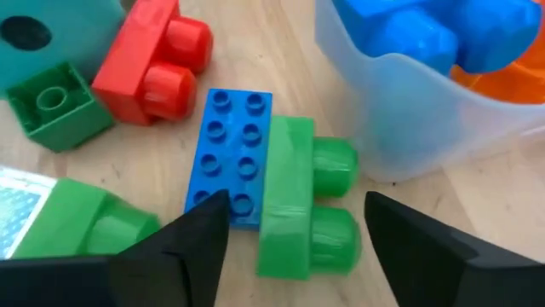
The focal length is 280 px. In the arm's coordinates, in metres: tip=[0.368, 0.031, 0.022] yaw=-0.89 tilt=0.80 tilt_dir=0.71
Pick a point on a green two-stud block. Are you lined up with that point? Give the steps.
Green two-stud block: at (297, 205)
Going straight down, the gripper lands at: (300, 203)
Offset right in the image ≈ -0.001 m
Offset up in the image ≈ -0.003 m
Image right, in the arm's axes = (cos(yaw), sin(yaw)) = (cos(-0.89), sin(-0.89)) = (0.629, -0.777)
Image up, in the arm's axes = (-sin(yaw), cos(yaw)) = (0.777, 0.629)
Move = offset right × image right + offset up × image up = -0.001 × (0.629, -0.777) + (-0.003) × (0.777, 0.629) = (-0.003, -0.001) m
Target = tip + move = (0.368, 0.031) + (-0.003, -0.001) = (0.365, 0.030) m
Distance to move = √((-0.003)² + (-0.001)²) = 0.003 m
Lined up (within 0.02 m)? 0.003 < 0.02, so yes
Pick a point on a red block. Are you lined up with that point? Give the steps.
Red block: at (150, 55)
Going straight down, the gripper lands at: (300, 203)
Offset right in the image ≈ -0.066 m
Offset up in the image ≈ 0.065 m
Image right, in the arm's axes = (cos(yaw), sin(yaw)) = (cos(-0.89), sin(-0.89)) = (0.629, -0.777)
Image up, in the arm's axes = (-sin(yaw), cos(yaw)) = (0.777, 0.629)
Move = offset right × image right + offset up × image up = -0.066 × (0.629, -0.777) + 0.065 × (0.777, 0.629) = (0.009, 0.092) m
Target = tip + move = (0.368, 0.031) + (0.009, 0.092) = (0.377, 0.123) m
Distance to move = √(0.009² + 0.092²) = 0.092 m
Lined up (within 0.02 m)? 0.092 ≥ 0.02, so no
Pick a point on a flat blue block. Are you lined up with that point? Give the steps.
Flat blue block: at (230, 158)
Going straight down, the gripper lands at: (300, 203)
Offset right in the image ≈ -0.028 m
Offset up in the image ≈ 0.018 m
Image right, in the arm's axes = (cos(yaw), sin(yaw)) = (cos(-0.89), sin(-0.89)) = (0.629, -0.777)
Image up, in the arm's axes = (-sin(yaw), cos(yaw)) = (0.777, 0.629)
Move = offset right × image right + offset up × image up = -0.028 × (0.629, -0.777) + 0.018 × (0.777, 0.629) = (-0.004, 0.033) m
Target = tip + move = (0.368, 0.031) + (-0.004, 0.033) = (0.364, 0.064) m
Distance to move = √((-0.004)² + 0.033²) = 0.033 m
Lined up (within 0.02 m)? 0.033 ≥ 0.02, so no
